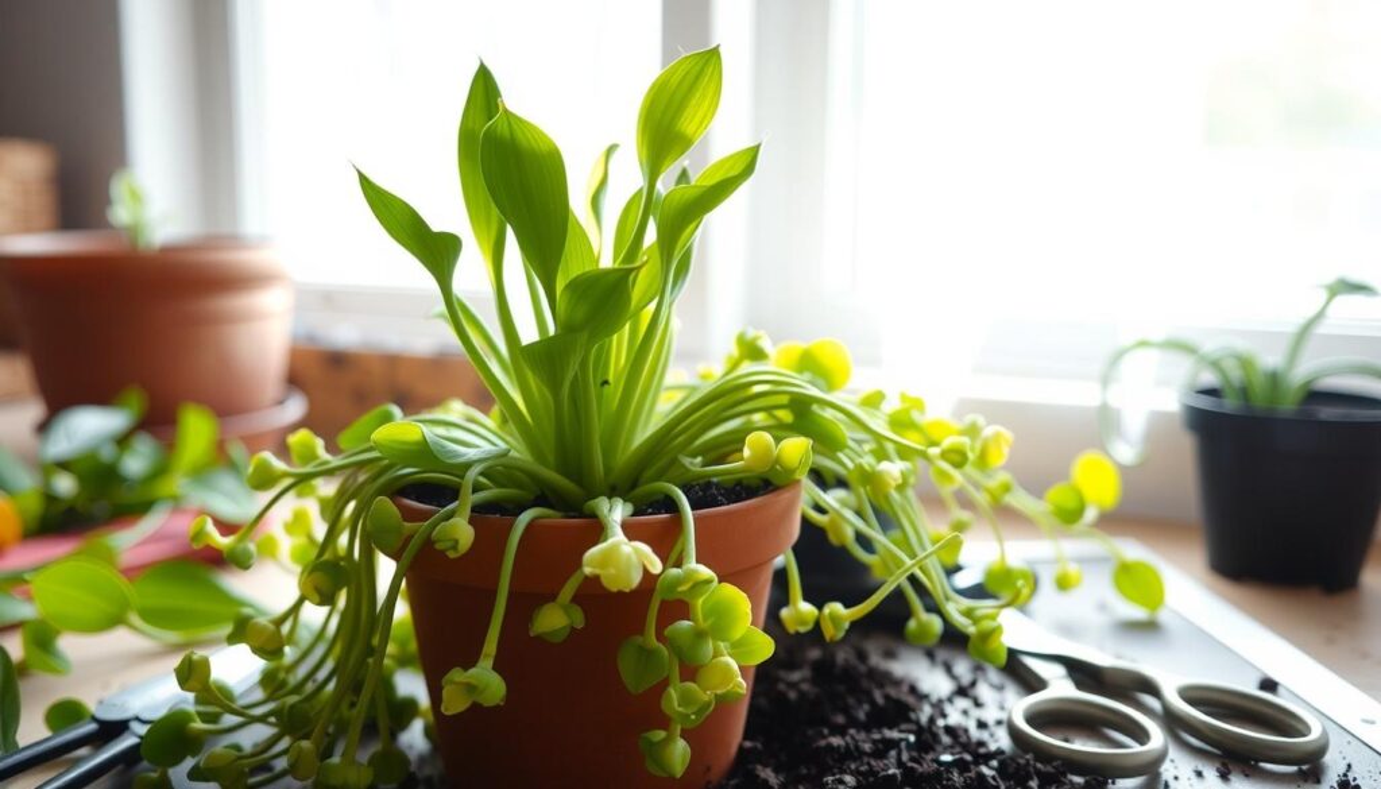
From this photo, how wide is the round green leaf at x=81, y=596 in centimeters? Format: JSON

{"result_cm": 2.6}

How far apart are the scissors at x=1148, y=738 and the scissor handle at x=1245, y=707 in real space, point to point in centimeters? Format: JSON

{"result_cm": 4.7}

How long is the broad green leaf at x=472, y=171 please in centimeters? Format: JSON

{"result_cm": 6.2}

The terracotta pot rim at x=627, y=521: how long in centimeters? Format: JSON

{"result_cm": 11.8}

